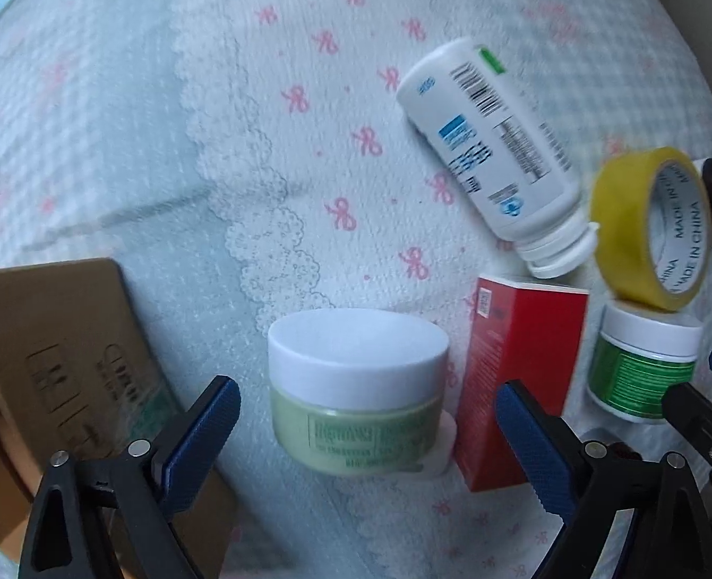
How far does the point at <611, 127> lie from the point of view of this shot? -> Relative to the camera, the point at <611, 127> sits at a depth of 0.163m.
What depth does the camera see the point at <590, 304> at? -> The camera is separated from the point at <590, 304> by 0.176m.
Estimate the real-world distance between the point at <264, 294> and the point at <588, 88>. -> A string stretched from the point at <264, 294> to the point at <588, 88> would measure 0.267m.
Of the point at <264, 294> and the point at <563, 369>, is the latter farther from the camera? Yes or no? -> No.
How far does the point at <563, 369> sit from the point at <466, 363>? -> In the real scene, the point at <466, 363> and the point at <563, 369> are separated by 0.058m, point to point.
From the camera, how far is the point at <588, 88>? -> The point at <588, 88> lies at roughly 0.161m from the camera.
